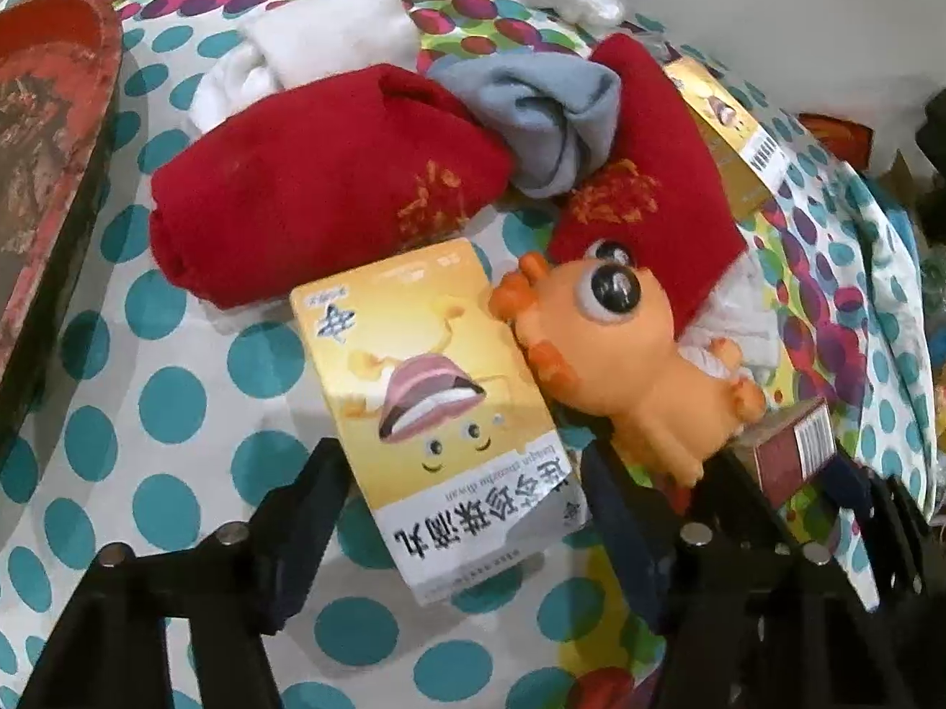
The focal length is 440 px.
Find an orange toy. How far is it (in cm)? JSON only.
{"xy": [593, 324], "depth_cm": 10.2}
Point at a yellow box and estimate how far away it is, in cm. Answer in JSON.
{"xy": [449, 438], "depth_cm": 10.1}
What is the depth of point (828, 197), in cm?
23.8
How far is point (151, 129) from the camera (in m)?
0.137
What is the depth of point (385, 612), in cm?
10.8
